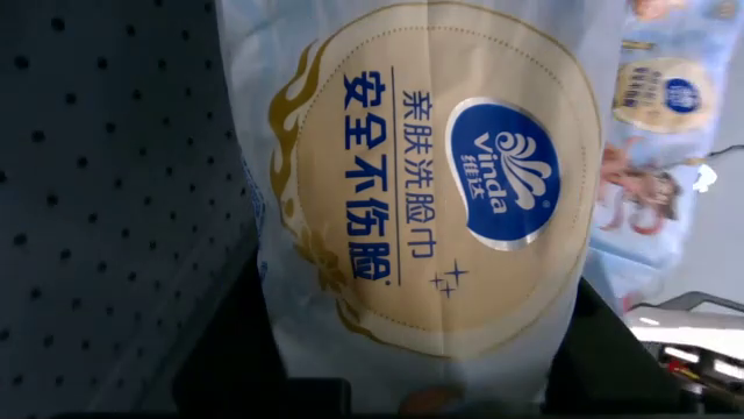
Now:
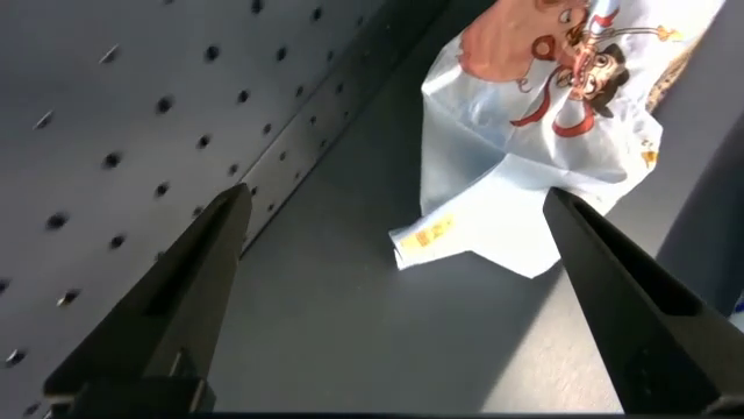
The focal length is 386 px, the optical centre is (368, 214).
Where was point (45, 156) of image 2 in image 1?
[123, 200]
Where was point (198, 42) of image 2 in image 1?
[185, 139]
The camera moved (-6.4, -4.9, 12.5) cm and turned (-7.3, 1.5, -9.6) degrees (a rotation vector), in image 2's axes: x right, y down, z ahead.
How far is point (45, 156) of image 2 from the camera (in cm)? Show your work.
Same point in image 1: (123, 200)
Lens distortion: small
With the camera's turn undone = (123, 200) rotated by (7.3, -1.5, 9.6) degrees = (114, 106)
Parallax in x = 114 - 45 = 69 px
Pixels from centre = 114 - 368 = -254 px
Depth = (focal length * move right - pixels from centre * move ahead) / parallax = (386 * (-6.4) - (-254) * 12.5) / 69 = (-2470.4 - (-3175)) / 69 = 704.6 / 69 = 10.2 cm
